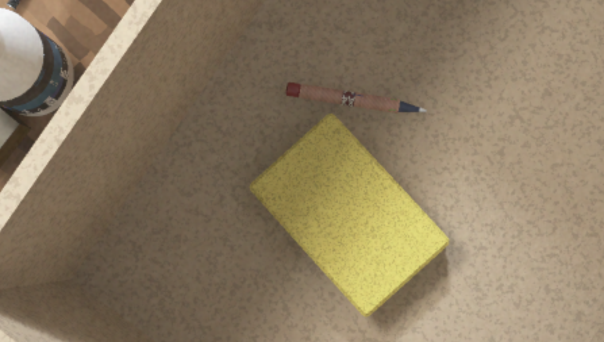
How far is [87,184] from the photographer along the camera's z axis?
21.85 inches

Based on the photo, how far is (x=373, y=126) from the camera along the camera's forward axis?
0.678 meters

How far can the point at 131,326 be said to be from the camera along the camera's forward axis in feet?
2.182

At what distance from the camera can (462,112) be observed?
0.678 metres

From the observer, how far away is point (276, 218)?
651 mm

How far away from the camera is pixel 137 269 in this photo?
676mm

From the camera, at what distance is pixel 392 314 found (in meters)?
0.670

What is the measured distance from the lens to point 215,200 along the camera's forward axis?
2.222 ft

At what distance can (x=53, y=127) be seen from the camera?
18.25 inches
